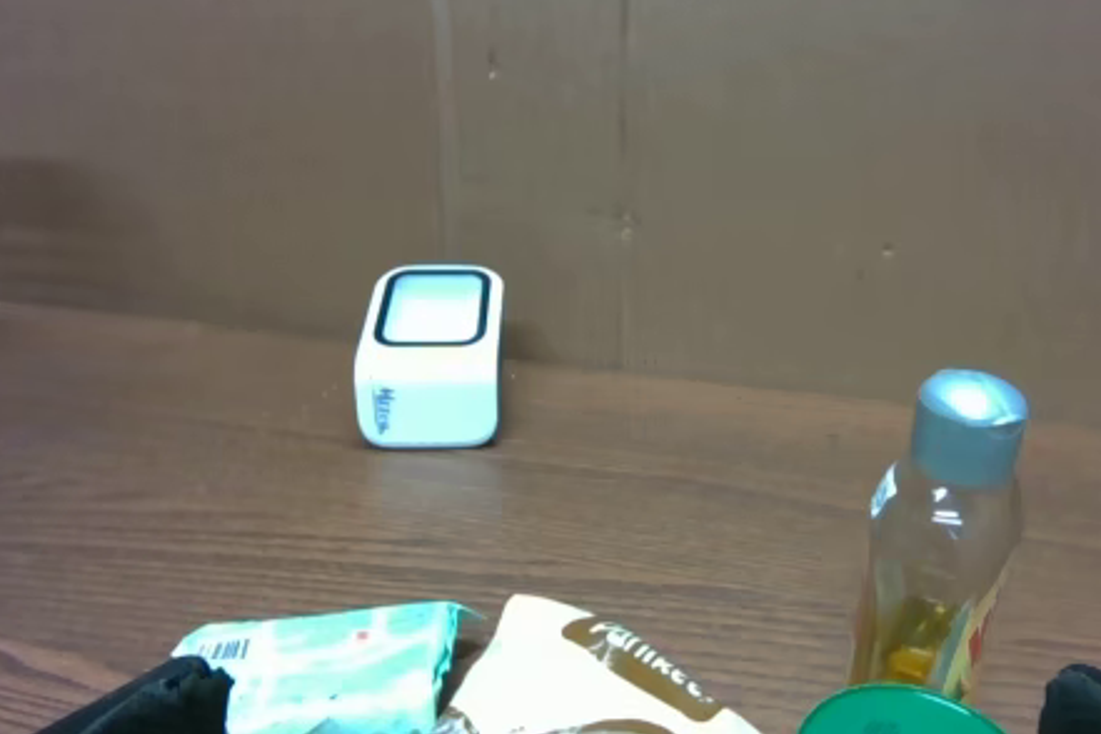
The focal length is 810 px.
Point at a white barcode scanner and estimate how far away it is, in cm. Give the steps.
Location: (425, 373)
Edge pixels: (355, 357), (498, 357)
Size in the image = 498 - 355 = 143 px
Actual size ~ 8.9 cm
Distance = focal length * actual size / size in the image = 810 * 8.9 / 143 = 50.4 cm
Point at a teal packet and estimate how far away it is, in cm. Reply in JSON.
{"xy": [338, 672], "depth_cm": 31.2}
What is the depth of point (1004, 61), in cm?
49.7
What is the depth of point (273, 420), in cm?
55.5
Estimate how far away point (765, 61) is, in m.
0.53
